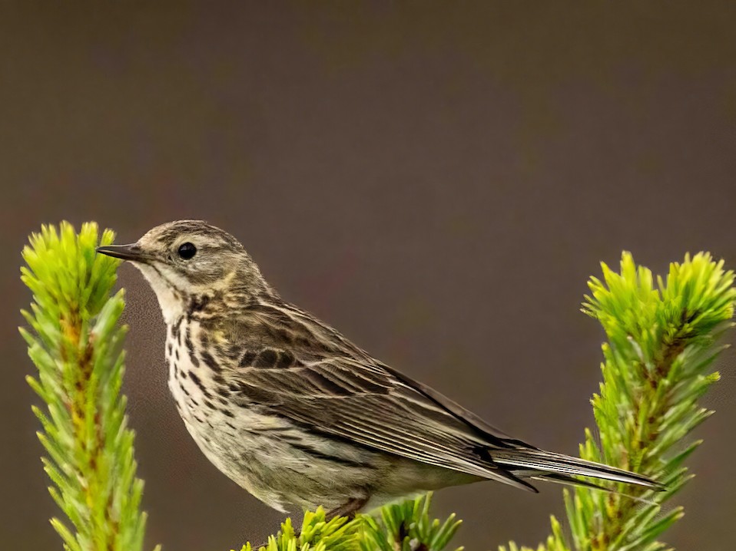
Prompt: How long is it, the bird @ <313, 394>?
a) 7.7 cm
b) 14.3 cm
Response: b

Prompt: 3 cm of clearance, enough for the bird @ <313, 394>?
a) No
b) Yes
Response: a

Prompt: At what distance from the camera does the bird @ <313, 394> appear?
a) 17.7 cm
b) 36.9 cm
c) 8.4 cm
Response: b

